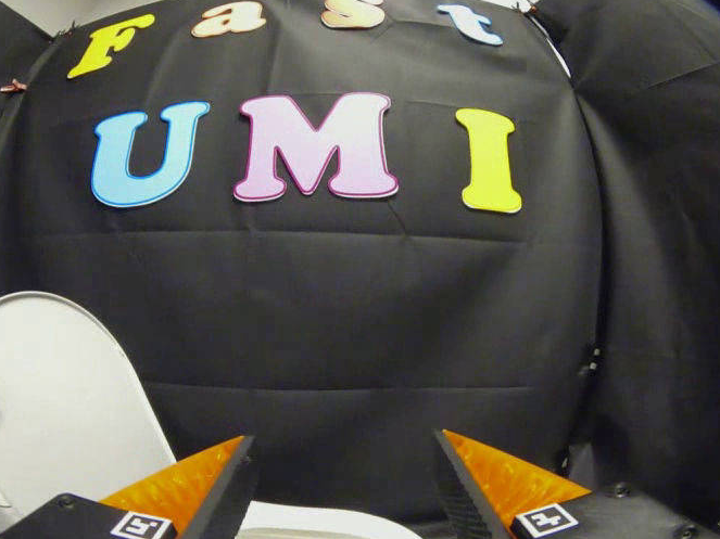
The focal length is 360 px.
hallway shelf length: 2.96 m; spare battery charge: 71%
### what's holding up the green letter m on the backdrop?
the letter m there is actually pink-purple, not green, and i can't see what's holding it up.

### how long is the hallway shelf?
the hallway shelf is 2.96 m long.

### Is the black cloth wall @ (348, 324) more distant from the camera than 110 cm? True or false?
False.

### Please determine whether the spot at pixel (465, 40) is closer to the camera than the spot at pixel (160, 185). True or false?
False.

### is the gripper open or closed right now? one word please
open

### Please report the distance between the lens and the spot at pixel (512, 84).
Approximately 85.3 cm.

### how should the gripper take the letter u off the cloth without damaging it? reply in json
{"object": "letter u", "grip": "pinch one edge lightly", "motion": "peel away from the cloth slowly", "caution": "it looks thin, so avoid bending it or tugging the fabric"}

